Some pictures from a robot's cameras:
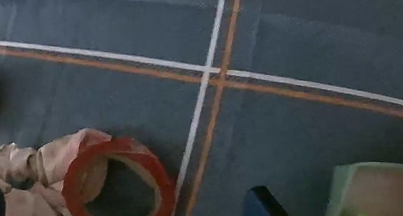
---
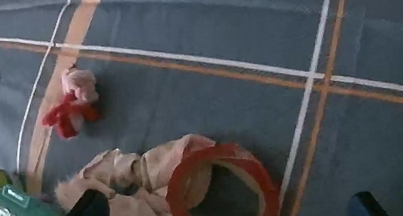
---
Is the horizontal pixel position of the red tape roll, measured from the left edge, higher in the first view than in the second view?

no

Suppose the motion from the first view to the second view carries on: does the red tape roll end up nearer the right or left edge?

right

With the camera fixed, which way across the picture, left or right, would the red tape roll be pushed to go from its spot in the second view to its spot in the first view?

left

